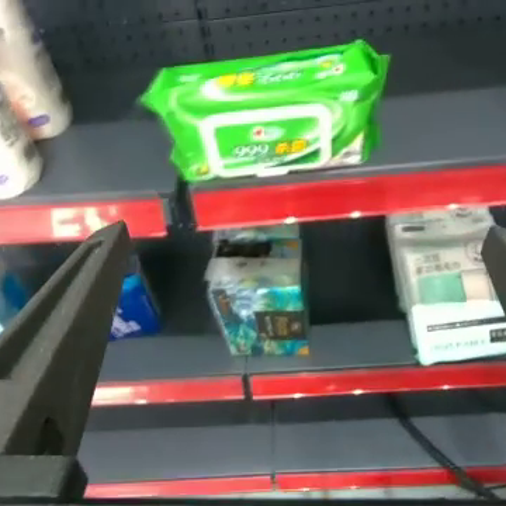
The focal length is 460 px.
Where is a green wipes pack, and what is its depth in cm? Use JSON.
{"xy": [267, 114], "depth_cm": 40.3}
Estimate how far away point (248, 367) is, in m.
0.768
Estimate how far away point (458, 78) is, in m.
0.565
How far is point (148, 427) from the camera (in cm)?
110.8
